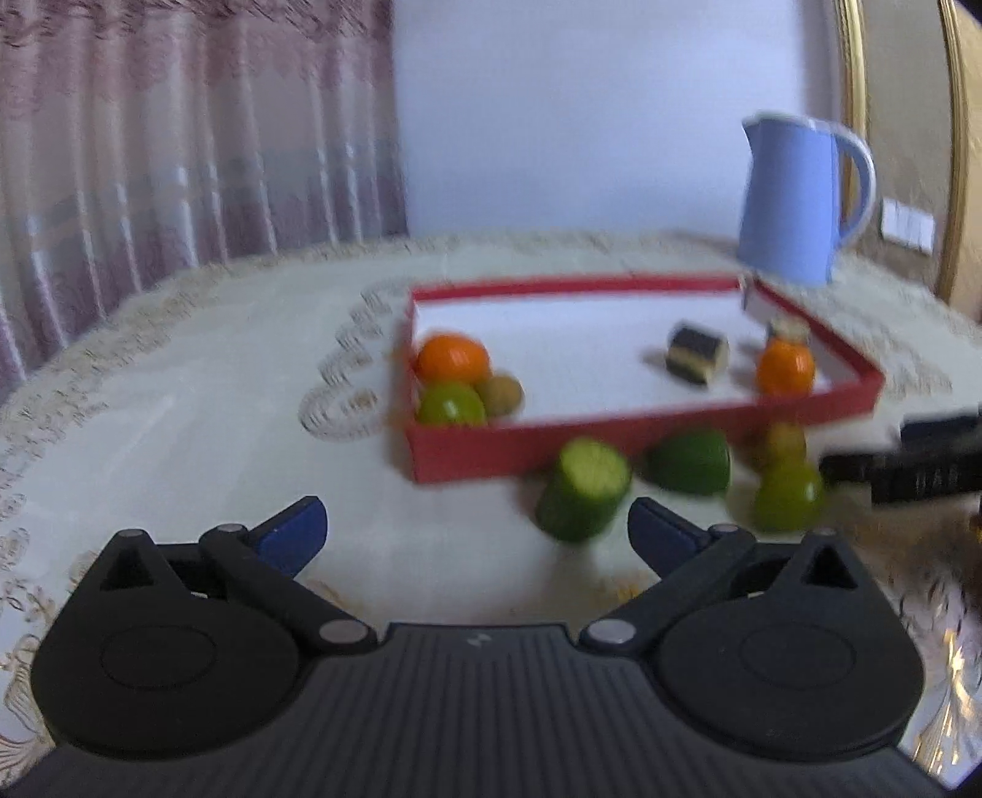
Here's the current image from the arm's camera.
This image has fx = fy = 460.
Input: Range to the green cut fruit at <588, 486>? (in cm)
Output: 16.4 cm
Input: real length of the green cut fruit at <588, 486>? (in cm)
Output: 4.2 cm
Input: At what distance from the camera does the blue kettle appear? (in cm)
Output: 47.5 cm
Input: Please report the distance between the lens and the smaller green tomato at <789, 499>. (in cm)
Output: 15.7 cm
